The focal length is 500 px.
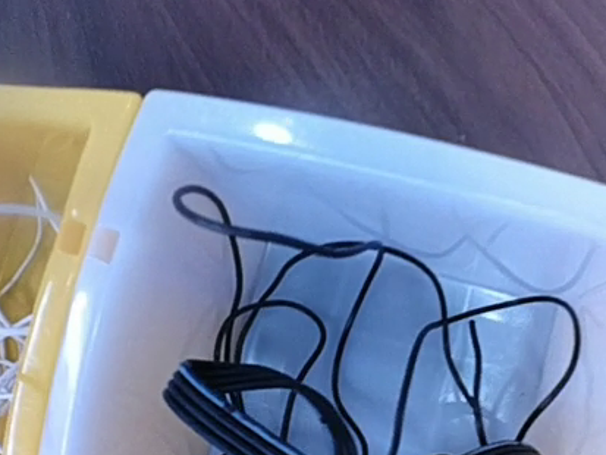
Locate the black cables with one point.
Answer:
(371, 410)

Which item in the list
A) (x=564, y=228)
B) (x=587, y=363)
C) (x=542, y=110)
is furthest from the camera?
(x=542, y=110)

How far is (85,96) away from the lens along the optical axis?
0.110 meters

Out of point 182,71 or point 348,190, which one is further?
point 182,71

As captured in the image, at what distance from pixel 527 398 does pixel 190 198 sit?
0.379ft

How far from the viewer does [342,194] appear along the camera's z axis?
0.102m

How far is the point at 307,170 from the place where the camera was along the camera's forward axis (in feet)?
0.310

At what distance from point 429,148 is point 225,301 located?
0.085m

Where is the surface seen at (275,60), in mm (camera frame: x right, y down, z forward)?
(-12, -67, 194)

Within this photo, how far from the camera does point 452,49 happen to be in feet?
0.585

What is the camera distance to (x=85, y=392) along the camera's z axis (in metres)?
0.091

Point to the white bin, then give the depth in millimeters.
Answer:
(592, 263), 91 millimeters

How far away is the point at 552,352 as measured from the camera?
0.457 feet

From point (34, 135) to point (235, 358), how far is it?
0.093 meters

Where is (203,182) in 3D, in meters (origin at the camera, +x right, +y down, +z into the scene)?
(-0.022, -0.010, 0.110)

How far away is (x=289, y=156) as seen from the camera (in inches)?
3.66

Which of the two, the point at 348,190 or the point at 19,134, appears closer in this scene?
the point at 348,190

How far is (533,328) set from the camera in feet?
0.471

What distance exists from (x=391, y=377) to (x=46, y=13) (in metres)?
0.259
